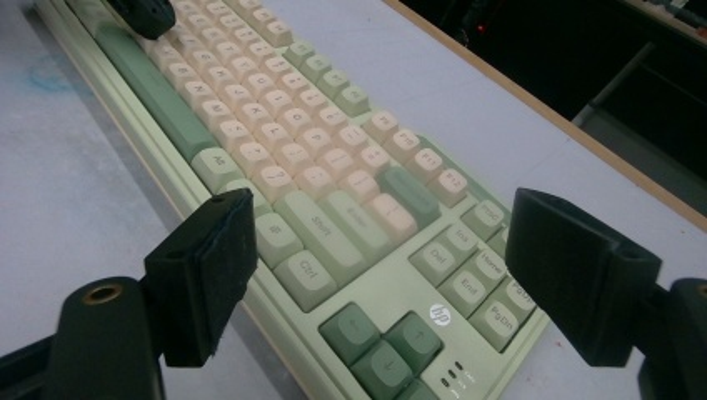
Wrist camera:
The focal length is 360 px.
Of the keyboard at (275, 125) and the spot at (522, 52), which sits deeper in the scene?
the spot at (522, 52)
Of the spot at (129, 52) and the spot at (214, 212), which sits deeper in the scene?
the spot at (129, 52)
Of the spot at (401, 207) and the spot at (651, 109), which sits deeper in the scene?
the spot at (651, 109)
Of the spot at (135, 39) and the spot at (606, 87), which sits deeper in the scene?
the spot at (606, 87)
What is the distance between the keyboard at (275, 125) and the spot at (135, 39), measured point to point? No need to be exact. Spell it out.
one hundred ten millimetres
What is the direct line distance between the spot at (214, 212) and the spot at (606, 87)? No need to be exact. Spell it out.
one thousand six hundred ninety-one millimetres
